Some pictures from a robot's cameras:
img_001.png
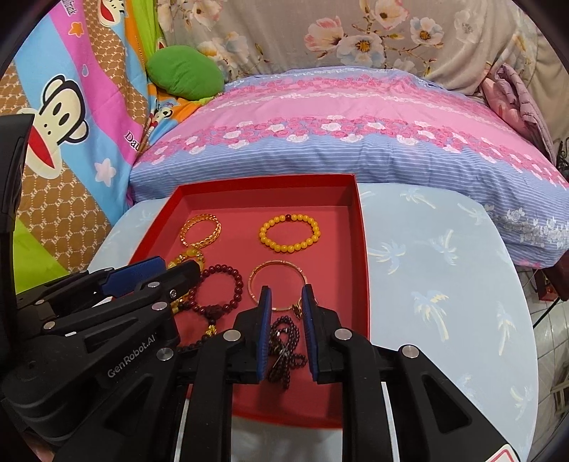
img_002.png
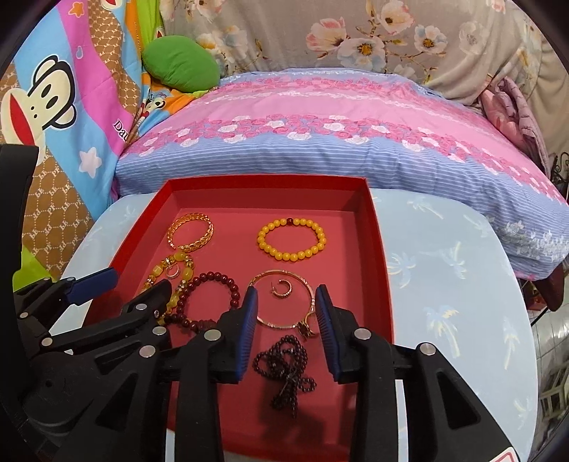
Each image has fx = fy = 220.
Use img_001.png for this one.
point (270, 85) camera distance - 0.69 m.
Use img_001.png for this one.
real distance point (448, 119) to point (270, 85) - 0.63 m.
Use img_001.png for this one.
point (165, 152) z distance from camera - 0.43 m.
